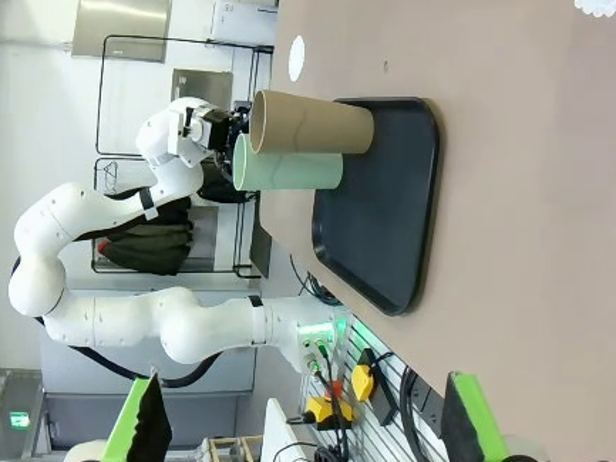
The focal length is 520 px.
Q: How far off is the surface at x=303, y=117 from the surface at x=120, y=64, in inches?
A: ~153.8 inches
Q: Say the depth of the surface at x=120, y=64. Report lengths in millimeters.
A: 3996 millimeters or so.
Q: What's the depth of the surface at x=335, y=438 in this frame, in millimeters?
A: I'd estimate 1068 millimeters.
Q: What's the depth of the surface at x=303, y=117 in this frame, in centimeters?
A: The depth is 64.9 centimeters.
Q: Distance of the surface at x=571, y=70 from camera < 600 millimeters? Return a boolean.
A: true
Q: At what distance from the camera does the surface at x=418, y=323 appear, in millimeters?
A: The camera is 580 millimeters from the surface at x=418, y=323.
